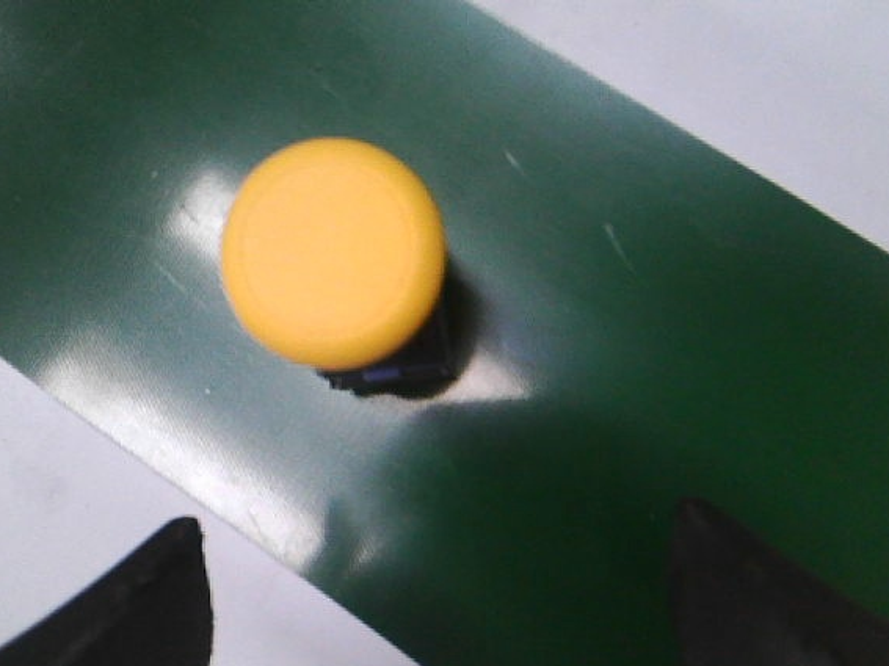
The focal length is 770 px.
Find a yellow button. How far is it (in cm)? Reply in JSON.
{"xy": [333, 235], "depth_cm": 12.7}
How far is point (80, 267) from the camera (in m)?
0.207
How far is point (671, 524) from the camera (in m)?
0.191
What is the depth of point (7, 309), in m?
0.207
